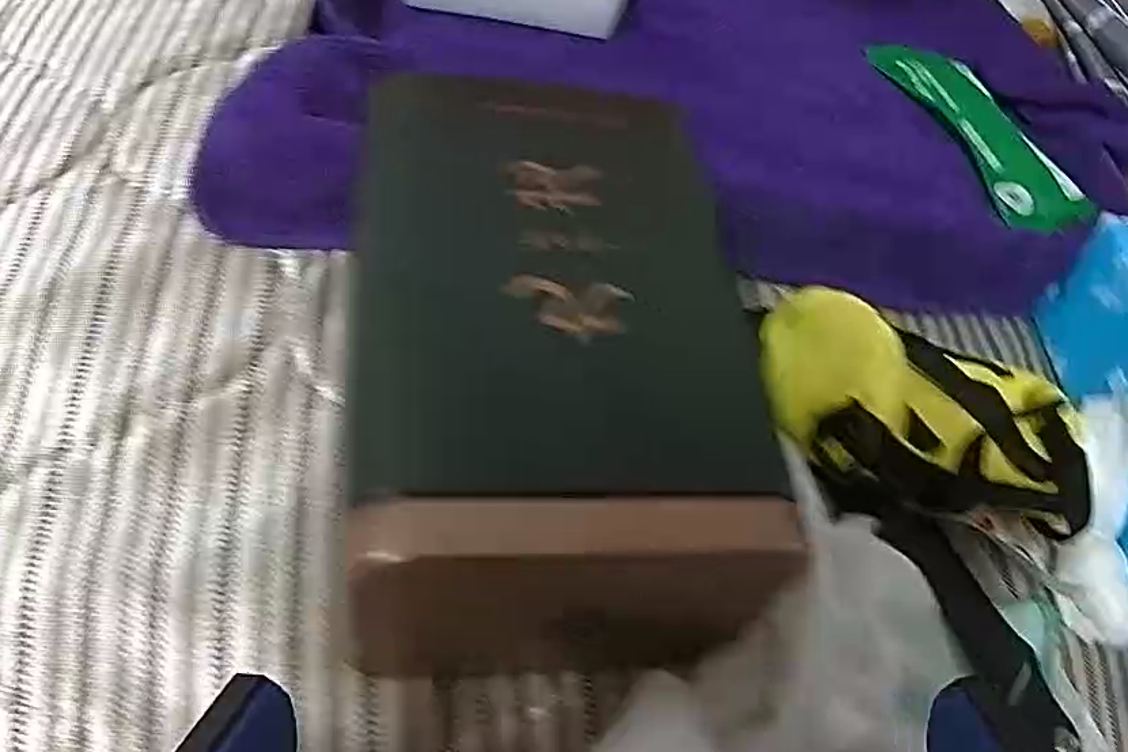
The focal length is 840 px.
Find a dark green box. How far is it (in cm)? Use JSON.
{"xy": [534, 327], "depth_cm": 14.2}
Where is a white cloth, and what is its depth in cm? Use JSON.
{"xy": [792, 707], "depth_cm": 14.8}
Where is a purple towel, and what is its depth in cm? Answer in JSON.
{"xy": [765, 55], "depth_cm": 32.1}
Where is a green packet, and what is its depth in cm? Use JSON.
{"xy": [983, 136], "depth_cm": 32.8}
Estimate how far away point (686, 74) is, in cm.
29.8
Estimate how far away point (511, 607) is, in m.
0.14
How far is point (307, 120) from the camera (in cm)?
19.1
